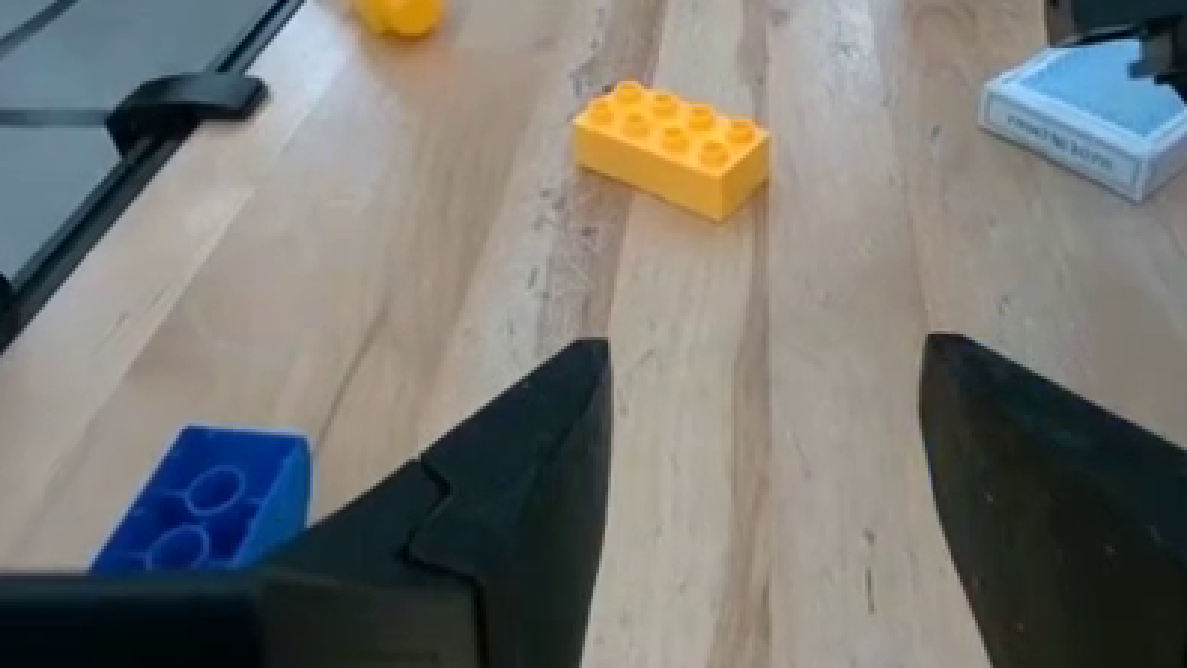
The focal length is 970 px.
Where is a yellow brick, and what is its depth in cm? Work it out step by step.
Pixel: (687, 153)
Edge pixels: (577, 118), (764, 180)
Apparent size = sqrt((764 - 577)^2 + (180 - 118)^2) = 197 px
True size: about 6.9 cm
Depth = focal length * true size / apparent size = 970 * 6.9 / 197 = 34.0 cm
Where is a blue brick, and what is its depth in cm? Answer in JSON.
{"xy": [219, 511], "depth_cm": 21.3}
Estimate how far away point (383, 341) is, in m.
0.286
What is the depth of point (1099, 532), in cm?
6.9
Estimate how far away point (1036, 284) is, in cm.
29.2
